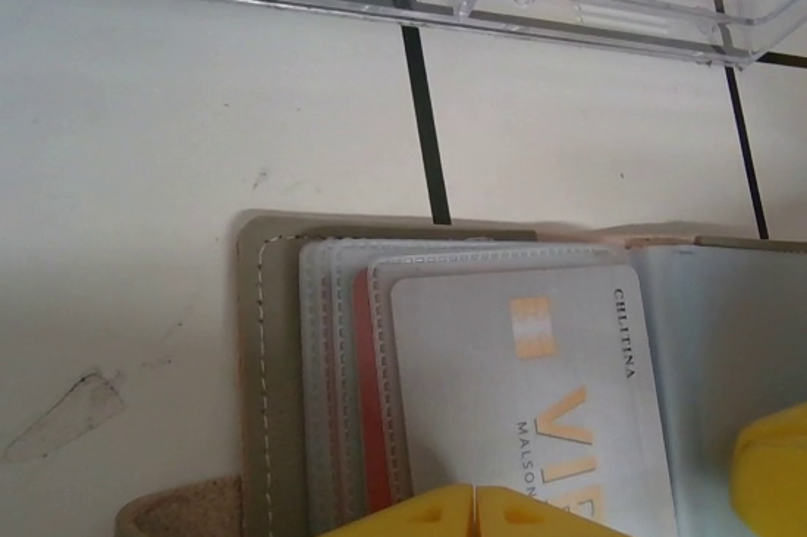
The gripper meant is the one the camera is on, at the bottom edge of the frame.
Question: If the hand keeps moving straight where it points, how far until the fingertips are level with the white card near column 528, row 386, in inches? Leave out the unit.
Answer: 0.8

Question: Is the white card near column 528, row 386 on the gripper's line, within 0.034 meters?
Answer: yes

